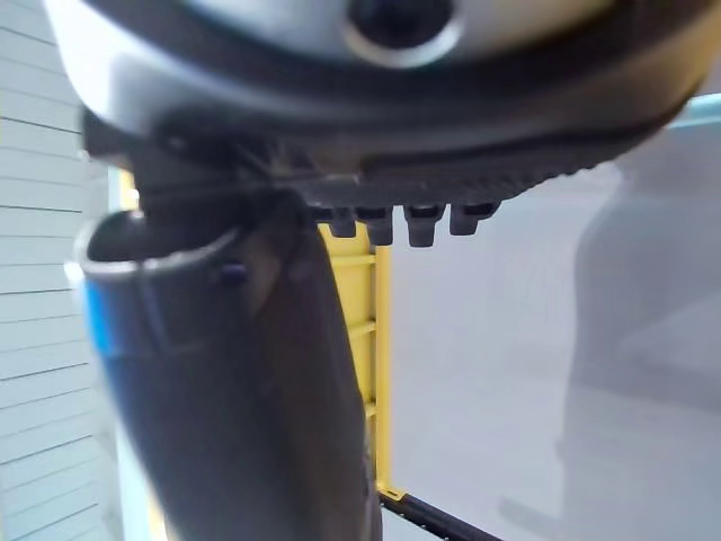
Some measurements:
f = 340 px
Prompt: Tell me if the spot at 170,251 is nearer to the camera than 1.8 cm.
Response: no

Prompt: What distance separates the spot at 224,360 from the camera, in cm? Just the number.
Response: 4.8

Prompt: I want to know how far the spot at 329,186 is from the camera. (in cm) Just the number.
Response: 5.8

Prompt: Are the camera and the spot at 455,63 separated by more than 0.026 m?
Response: yes

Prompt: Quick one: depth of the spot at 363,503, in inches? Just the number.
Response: 2.7

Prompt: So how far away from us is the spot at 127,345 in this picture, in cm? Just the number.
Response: 4.5

